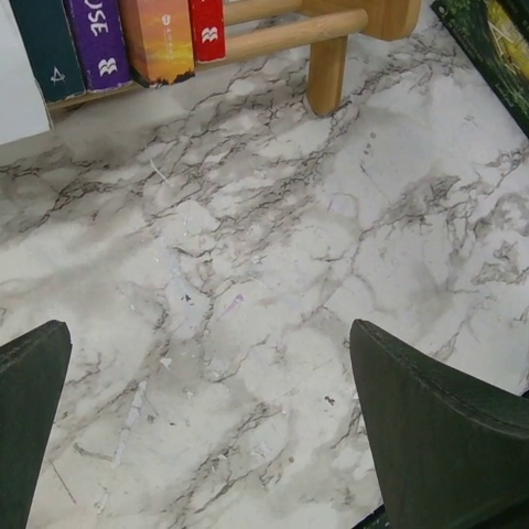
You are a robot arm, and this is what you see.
Using column numbers that increase to the right, is the column of the purple book at <108, 77> the smaller number compared with the red book at <208, 35>? Answer: Yes
To correct an aim that landed on the red book at <208, 35> when the purple book at <108, 77> was the target, which way in the image should it move, left or right? Answer: Left
